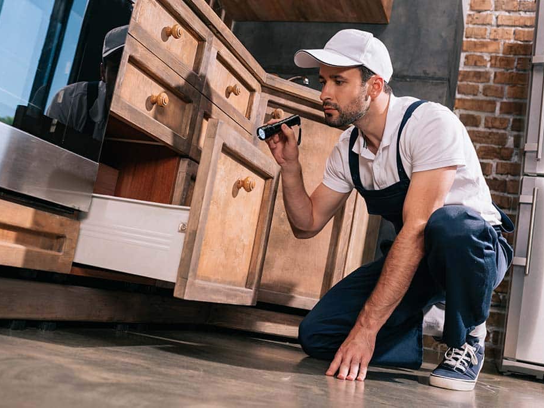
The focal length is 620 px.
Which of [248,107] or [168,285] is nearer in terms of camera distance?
[168,285]

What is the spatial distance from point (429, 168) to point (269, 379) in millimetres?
695

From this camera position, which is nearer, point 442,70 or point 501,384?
point 501,384

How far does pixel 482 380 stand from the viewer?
6.68 feet

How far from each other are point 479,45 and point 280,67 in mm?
1049

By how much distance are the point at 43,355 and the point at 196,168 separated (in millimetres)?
949

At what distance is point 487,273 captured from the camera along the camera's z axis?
1548 millimetres

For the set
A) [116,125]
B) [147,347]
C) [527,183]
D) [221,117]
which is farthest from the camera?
[527,183]

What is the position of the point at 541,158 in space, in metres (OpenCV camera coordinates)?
(1.09, -0.18, 2.52)

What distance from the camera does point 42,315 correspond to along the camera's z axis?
1.33 m

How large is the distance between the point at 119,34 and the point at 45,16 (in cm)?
21

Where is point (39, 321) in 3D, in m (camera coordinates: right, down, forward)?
(-0.52, 0.26, 1.38)

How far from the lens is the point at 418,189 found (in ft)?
5.24

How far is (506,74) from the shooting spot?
3.10 m

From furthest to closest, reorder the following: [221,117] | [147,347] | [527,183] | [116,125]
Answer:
[527,183] → [221,117] → [116,125] → [147,347]

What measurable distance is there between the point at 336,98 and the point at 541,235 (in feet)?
4.02

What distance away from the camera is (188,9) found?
172 centimetres

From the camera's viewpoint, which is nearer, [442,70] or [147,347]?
[147,347]

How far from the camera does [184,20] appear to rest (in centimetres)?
170

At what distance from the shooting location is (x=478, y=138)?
3.06 metres

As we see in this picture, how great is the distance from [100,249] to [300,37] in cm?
185

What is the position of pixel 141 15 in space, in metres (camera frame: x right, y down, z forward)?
(-0.32, -0.46, 1.51)

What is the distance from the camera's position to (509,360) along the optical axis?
2454 millimetres
